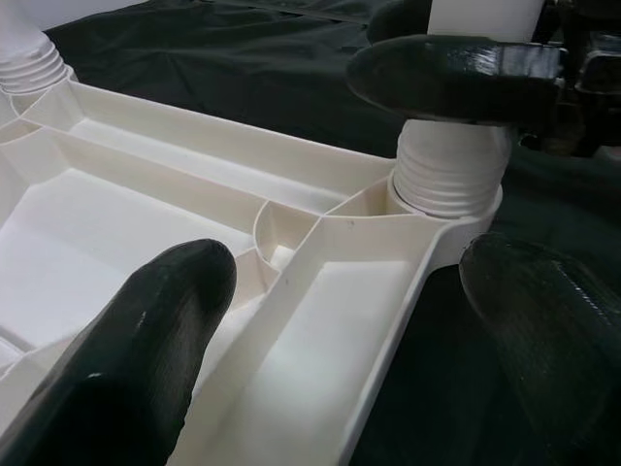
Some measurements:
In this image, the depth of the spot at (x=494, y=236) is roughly 93 millimeters.
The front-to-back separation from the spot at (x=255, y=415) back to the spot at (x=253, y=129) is 94 millimeters.
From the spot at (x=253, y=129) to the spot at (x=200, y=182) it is 53 millimeters.
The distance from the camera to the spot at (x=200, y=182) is 218 millimeters.
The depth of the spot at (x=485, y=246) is 92 millimeters.
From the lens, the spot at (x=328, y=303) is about 183 millimeters away.
